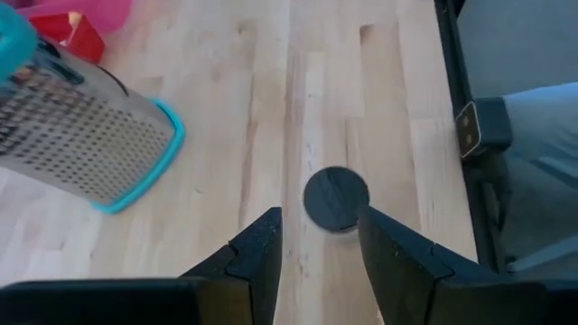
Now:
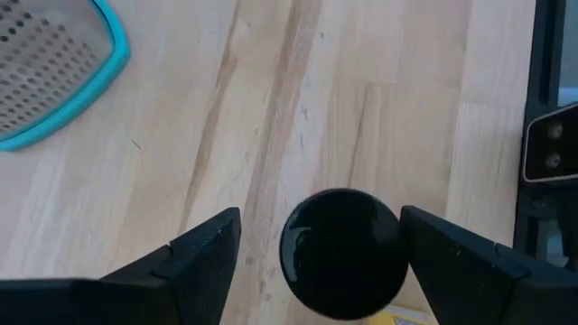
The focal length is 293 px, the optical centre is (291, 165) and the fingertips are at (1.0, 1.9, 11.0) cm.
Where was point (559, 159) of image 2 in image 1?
[470, 137]
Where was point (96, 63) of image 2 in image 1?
[167, 143]
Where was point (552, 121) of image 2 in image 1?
[464, 115]
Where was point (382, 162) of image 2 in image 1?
[366, 168]
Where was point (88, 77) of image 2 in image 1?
[162, 153]
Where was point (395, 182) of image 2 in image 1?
[378, 180]
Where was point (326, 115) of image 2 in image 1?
[322, 145]
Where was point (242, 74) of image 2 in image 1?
[262, 132]
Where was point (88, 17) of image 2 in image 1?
[157, 116]
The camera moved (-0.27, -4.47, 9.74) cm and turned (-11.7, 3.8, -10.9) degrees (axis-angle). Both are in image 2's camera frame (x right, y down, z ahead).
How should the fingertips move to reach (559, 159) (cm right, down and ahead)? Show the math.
In image 1: (470, 137)
Lens distortion: small
Corrected for the turn = (470, 137) rotated by (11.7, -3.8, 10.9) degrees = (457, 110)
Parallax in x = 457 - 559 = -102 px
Pixels from centre = 457 - 291 = 166 px
Depth = (focal length × move right - pixels from centre × move ahead) / parallax = (293 × (-0.27) - 166 × 9.74) / (-102) = (-79.11 - 1616.84) / (-102) = -1695.95 / (-102) = 16.6 cm
Right of the camera ≈ 15.4 cm
Down from the camera ≈ -0.4 cm
Offset = (right, down, depth) - fingertips = (15.4, -0.4, 16.6) - (1.0, 1.9, 11.0) = (14.4, -2.3, 5.6) cm
Between the fingers? no
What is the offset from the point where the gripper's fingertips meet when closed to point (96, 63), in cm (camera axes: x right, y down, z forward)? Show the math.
In image 1: (167, 143)
Lens distortion: small
Corrected for the turn = (167, 143) rotated by (11.7, -3.8, 10.9) degrees = (150, 52)
Parallax in x = 150 - 96 = 54 px
Pixels from centre = 150 - 291 = -141 px
Depth = (focal length × move right - pixels from centre × move ahead) / parallax = (293 × (-0.27) - (-141) × 9.74) / 54 = (-79.11 - (-1373.34)) / 54 = 1294.23 / 54 = 24.0 cm
Right of the camera ≈ -16.2 cm
Down from the camera ≈ -8.4 cm
Offset = (right, down, depth) - fingertips = (-16.2, -8.4, 24.0) - (1.0, 1.9, 11.0) = (-17.2, -10.3, 13.0) cm
Between the fingers? no
